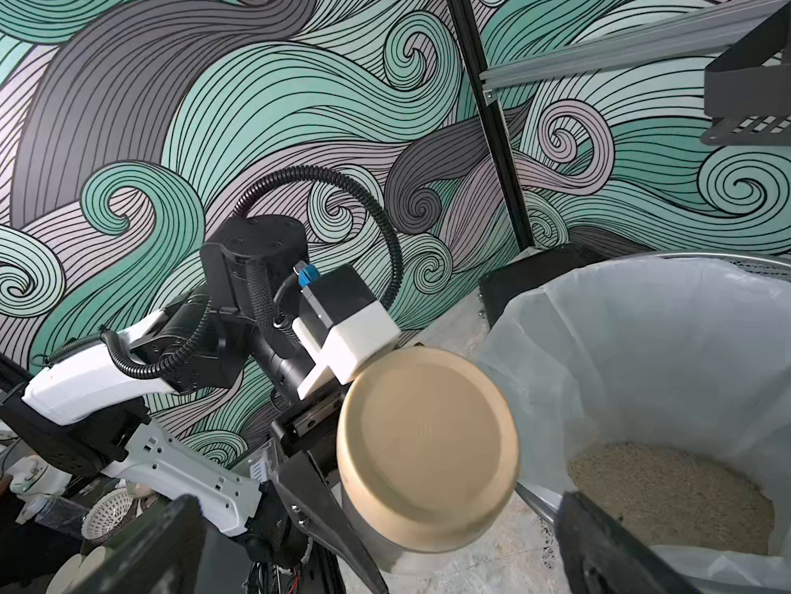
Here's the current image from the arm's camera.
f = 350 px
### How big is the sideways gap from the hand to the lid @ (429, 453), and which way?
2.2 cm right

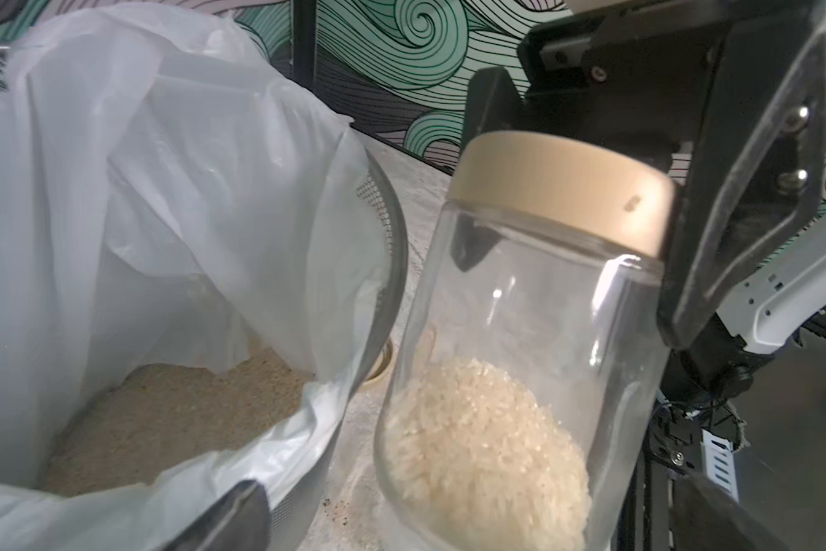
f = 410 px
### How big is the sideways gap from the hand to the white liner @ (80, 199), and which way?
22.8 cm left

